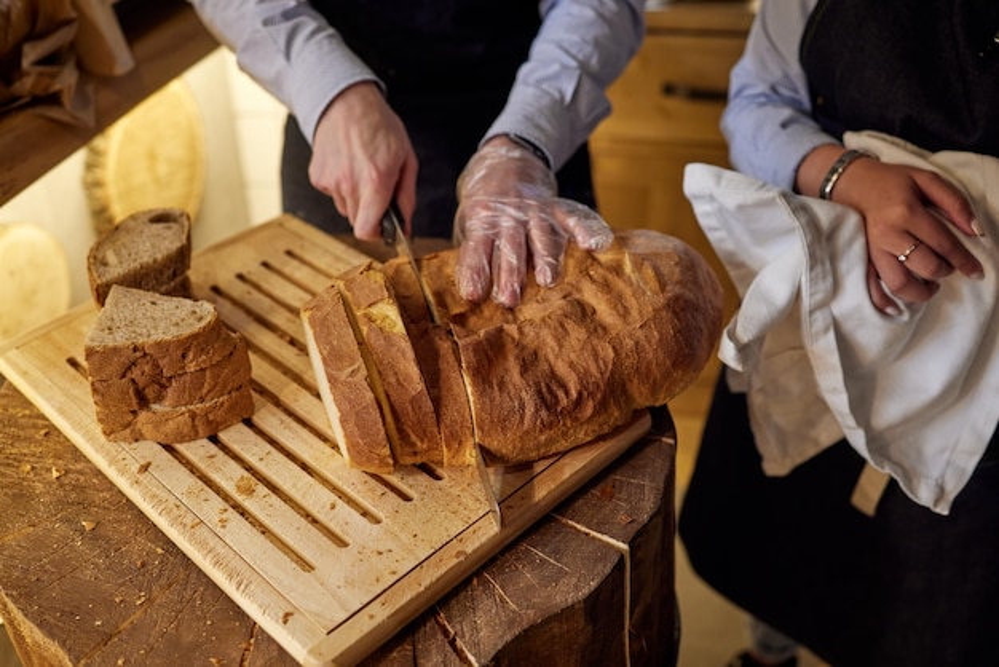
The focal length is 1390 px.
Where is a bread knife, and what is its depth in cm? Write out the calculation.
Position in the image: (404, 251)
Edge pixels: (388, 206), (500, 525)
Span in pixels = √((500 - 388)² + (525 - 206)²) = 338 px
True span ≈ 29.0 cm
Distance = focal length · true span / span in pixels = 1390 · 29.0 / 338 = 119.3 cm
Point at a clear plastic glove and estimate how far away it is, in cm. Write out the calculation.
Position in the image: (516, 224)
Edge pixels: (511, 307), (519, 146)
Span in pixels = √((519 - 511)² + (307 - 146)²) = 161 px
True span ≈ 13.3 cm
Distance = focal length · true span / span in pixels = 1390 · 13.3 / 161 = 114.8 cm
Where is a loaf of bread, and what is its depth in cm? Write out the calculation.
Position in the image: (546, 348)
Edge pixels: (326, 393), (722, 310)
Span in pixels = √((722 - 326)² + (393 - 310)²) = 405 px
True span ≈ 31.3 cm
Distance = focal length · true span / span in pixels = 1390 · 31.3 / 405 = 107.4 cm
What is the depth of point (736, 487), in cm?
143.6
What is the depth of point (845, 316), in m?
1.135
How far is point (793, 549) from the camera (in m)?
1.412
